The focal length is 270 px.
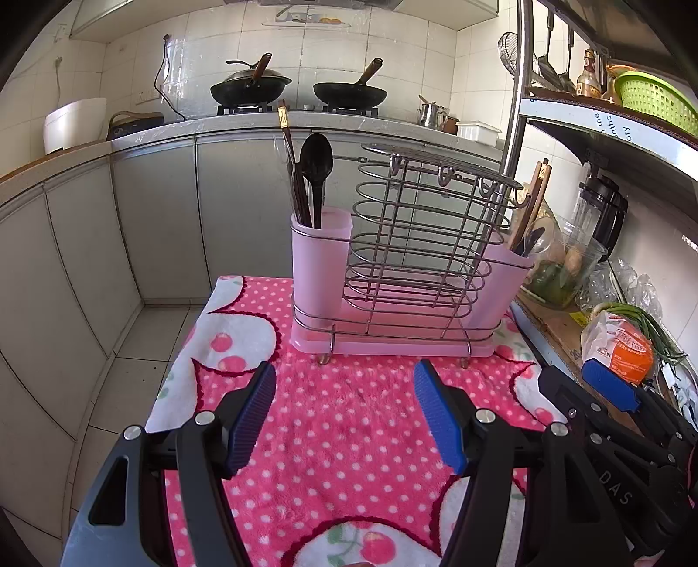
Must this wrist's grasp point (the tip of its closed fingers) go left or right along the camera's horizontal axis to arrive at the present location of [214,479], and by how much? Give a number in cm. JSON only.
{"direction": "left", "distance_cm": 3.3}

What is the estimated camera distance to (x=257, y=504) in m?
0.17

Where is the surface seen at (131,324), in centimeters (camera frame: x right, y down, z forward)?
(-94.9, 12.3, 90.4)

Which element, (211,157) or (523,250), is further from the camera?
(211,157)

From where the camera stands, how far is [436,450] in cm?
23.5

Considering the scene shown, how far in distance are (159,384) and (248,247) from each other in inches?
23.88

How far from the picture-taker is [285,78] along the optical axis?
0.80 meters

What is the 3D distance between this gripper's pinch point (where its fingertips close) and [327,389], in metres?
0.17

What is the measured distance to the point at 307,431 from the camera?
0.24 m

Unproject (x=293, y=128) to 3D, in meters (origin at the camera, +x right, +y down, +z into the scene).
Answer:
(-0.172, -0.537, 0.730)

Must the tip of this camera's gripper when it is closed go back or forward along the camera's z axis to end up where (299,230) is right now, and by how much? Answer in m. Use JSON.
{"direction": "forward", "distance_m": 0.103}

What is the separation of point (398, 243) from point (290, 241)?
42.4 cm

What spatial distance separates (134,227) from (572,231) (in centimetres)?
141.7

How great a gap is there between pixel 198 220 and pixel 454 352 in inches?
36.52

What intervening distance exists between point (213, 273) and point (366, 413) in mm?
935

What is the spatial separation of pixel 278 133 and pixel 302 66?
691 mm

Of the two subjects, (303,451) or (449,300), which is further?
(449,300)

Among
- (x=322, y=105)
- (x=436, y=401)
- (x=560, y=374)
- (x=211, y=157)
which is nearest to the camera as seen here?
(x=436, y=401)

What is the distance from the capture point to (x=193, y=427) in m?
0.07

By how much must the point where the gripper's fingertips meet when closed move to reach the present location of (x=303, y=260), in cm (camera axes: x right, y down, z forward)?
(-4.1, -6.9, 12.1)

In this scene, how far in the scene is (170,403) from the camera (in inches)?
9.06

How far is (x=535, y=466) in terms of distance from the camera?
0.06 metres

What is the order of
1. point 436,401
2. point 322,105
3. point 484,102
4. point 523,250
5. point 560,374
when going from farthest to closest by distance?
1. point 322,105
2. point 484,102
3. point 523,250
4. point 560,374
5. point 436,401

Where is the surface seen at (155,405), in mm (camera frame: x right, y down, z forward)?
(-210, 119, 223)

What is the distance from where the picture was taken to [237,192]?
82.0 cm

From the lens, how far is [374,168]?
33.68 inches

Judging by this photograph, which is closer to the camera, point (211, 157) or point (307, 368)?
point (307, 368)
